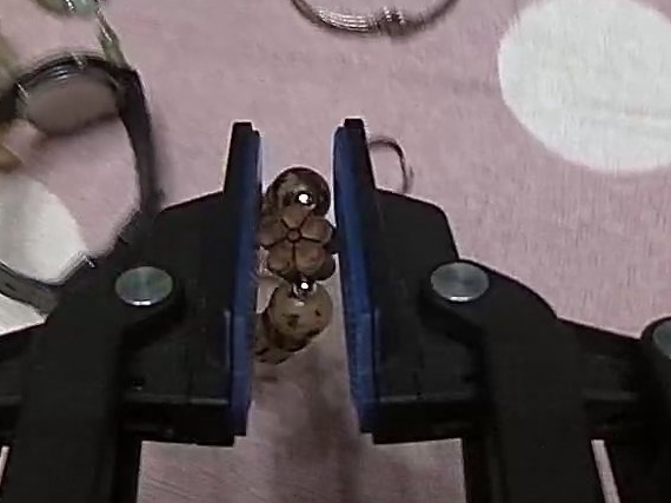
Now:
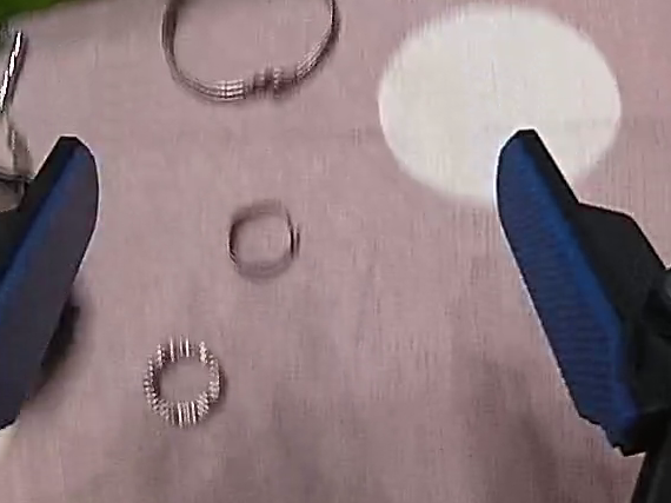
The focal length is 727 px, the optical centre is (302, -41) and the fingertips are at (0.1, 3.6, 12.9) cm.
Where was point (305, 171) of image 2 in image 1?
[421, 111]
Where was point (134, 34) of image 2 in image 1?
out of view
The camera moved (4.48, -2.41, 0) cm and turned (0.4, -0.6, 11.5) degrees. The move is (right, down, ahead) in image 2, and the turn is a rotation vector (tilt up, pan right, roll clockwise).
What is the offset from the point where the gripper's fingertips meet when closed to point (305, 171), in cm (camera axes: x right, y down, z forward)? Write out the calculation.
In image 1: (421, 111)
Lens distortion: small
Corrected for the turn = (421, 111) rotated by (-0.4, 0.6, -11.5) degrees = (457, 89)
Disparity in x = 457 - 305 = 152 px
Pixels from centre = 457 - 302 = 155 px
Depth = (focal length · move right - pixels from centre · move ahead) / disparity = (727 · 4.48 - 155 · 0) / 152 = (3256.96 - 0) / 152 = 3256.96 / 152 = 21.4 cm
Right of the camera ≈ 0.1 cm
Down from the camera ≈ 6.4 cm
Offset = (right, down, depth) - fingertips = (0.1, 6.4, 21.4) - (0.1, 3.6, 12.9) = (0.0, 2.8, 8.5) cm
Would the fingertips close on that exact spot? no
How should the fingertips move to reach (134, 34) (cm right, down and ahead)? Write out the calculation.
In image 1: out of view, so can't triangulate
Depth ≈ 25.7 cm
Right of the camera = (x - centre x) · depth / focal length = (134 - 302) · 25.7 / 727 = -5.9 cm
Down from the camera = (y - centre y) · depth / focal length = (34 - (-41)) · 25.7 / 727 = 2.7 cm
Offset = (right, down, depth) - fingertips = (-5.9, 2.7, 25.7) - (0.1, 3.6, 12.9) = (-6.0, -0.9, 12.8) cm
Would the fingertips close on that exact spot? no
